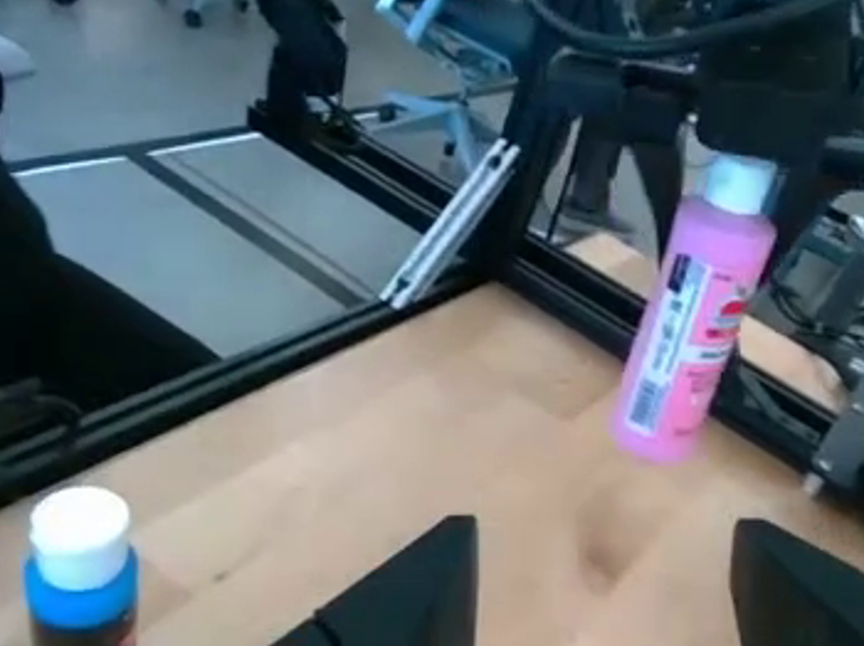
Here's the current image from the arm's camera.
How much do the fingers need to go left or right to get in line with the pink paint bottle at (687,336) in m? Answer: 0.06 m right
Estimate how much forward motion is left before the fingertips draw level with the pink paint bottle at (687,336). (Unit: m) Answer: around 0.27 m
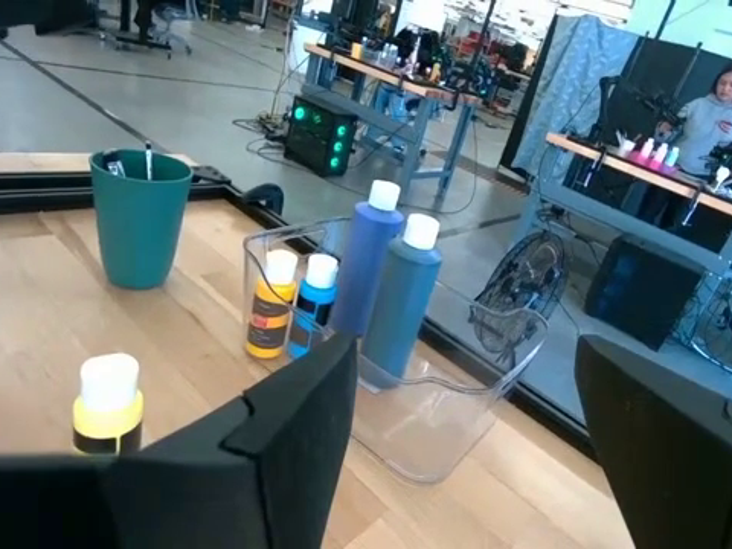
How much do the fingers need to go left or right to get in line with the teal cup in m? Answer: 0.28 m left
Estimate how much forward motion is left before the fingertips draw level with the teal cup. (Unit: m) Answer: around 0.35 m
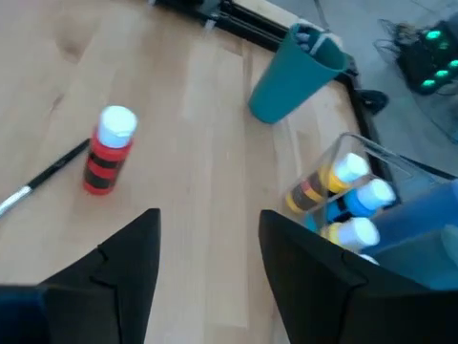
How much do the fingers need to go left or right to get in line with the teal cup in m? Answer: 0.13 m right
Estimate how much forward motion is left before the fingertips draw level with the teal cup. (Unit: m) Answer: around 0.30 m
